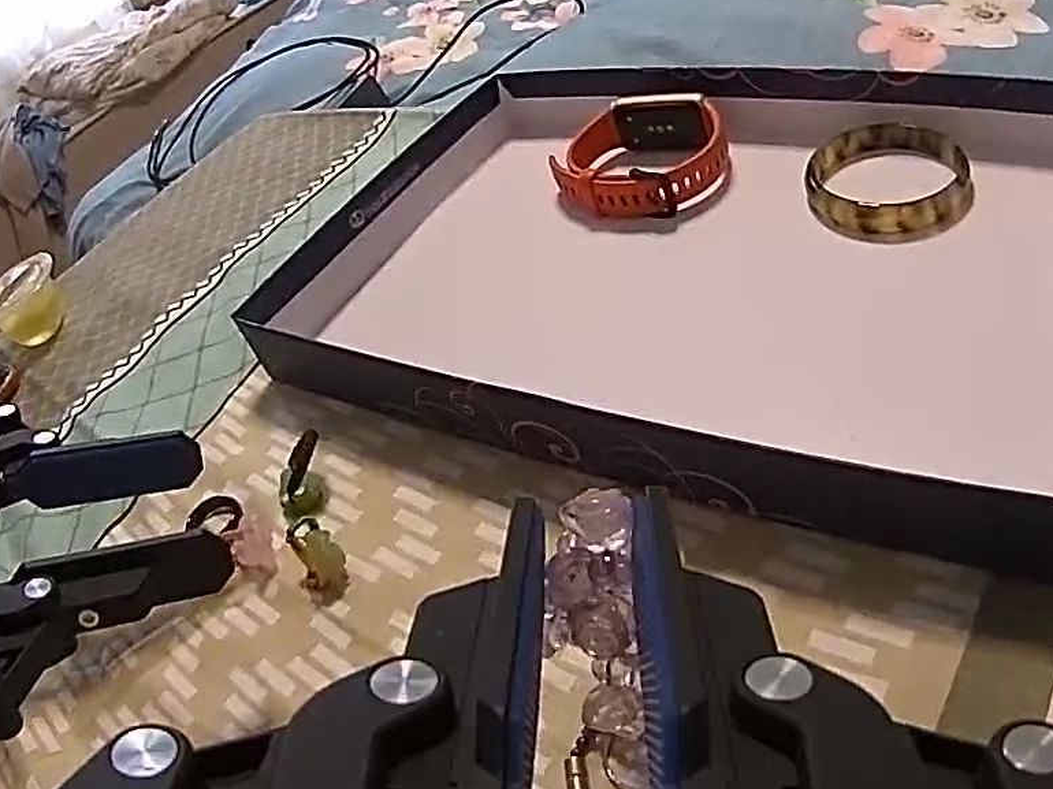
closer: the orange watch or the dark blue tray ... the dark blue tray
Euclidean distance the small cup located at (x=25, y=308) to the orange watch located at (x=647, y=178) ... 35cm
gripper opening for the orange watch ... 7cm
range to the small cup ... 40cm
